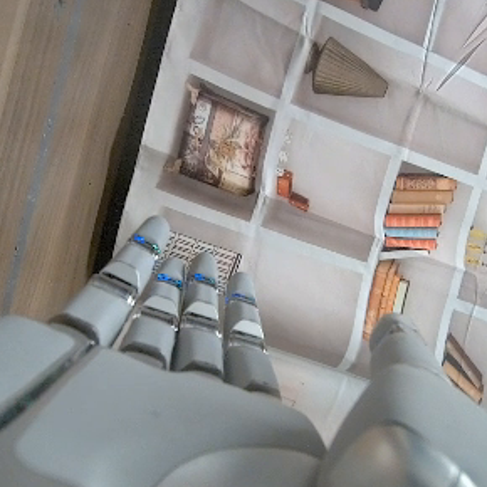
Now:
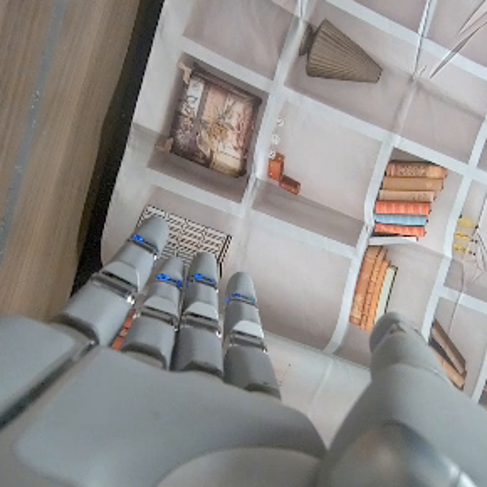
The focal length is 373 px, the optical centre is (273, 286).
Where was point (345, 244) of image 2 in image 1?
[355, 259]
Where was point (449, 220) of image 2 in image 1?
[460, 232]
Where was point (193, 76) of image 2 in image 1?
[200, 97]
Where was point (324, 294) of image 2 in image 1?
[337, 310]
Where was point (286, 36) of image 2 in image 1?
[292, 54]
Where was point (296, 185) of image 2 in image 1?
[305, 202]
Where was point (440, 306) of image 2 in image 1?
[455, 319]
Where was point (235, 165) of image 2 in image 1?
[244, 183]
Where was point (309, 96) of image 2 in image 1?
[316, 113]
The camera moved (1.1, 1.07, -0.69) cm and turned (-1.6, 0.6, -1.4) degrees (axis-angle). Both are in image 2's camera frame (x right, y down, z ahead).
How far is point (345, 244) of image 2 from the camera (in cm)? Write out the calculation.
Match in image 1: (355, 259)
Lens distortion: small
With the camera's turn undone = (355, 259) rotated by (1.6, -0.6, 1.4) degrees = (352, 251)
Disparity in x = 352 - 345 = 7 px, too small to triangulate
Depth by eye ~ 61.6 cm
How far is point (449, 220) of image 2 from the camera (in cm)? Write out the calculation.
Match in image 1: (460, 232)
Lens distortion: small, but non-square pixels can throw off triangulation
Depth by eye ~ 65.7 cm
